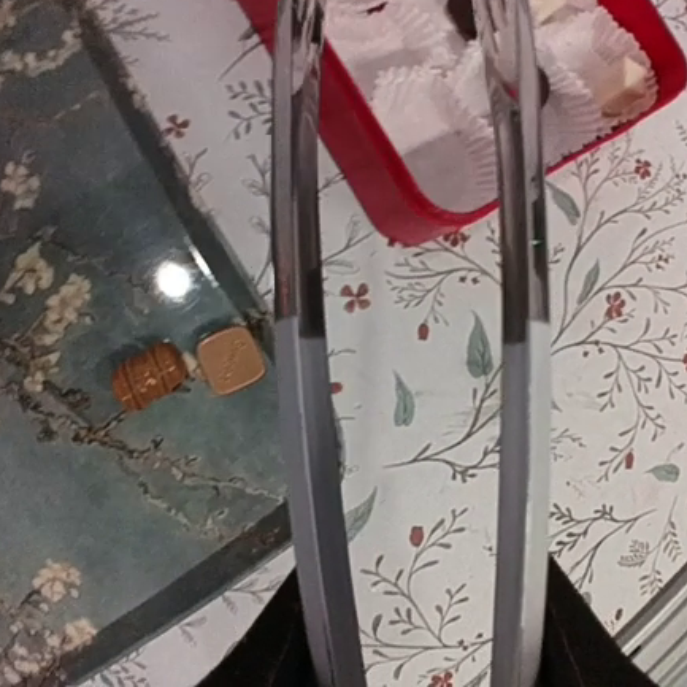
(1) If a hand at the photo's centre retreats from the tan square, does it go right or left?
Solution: right
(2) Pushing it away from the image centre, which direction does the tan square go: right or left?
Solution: left
